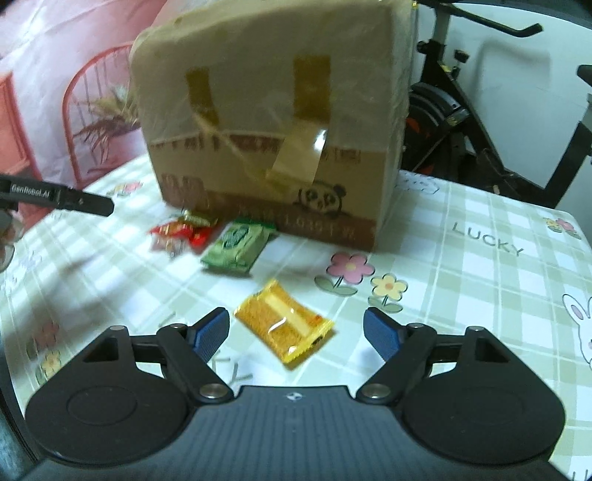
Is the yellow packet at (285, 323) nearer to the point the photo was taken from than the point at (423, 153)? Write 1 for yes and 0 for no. 1
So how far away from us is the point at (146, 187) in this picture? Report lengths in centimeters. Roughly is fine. About 41 cm.
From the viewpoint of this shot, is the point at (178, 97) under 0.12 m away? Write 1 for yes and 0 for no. 0
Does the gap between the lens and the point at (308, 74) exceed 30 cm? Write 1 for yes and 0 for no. 0
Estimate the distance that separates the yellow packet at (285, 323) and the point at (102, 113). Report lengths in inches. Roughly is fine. About 29 in.
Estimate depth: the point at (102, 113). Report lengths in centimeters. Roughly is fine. About 53 cm.
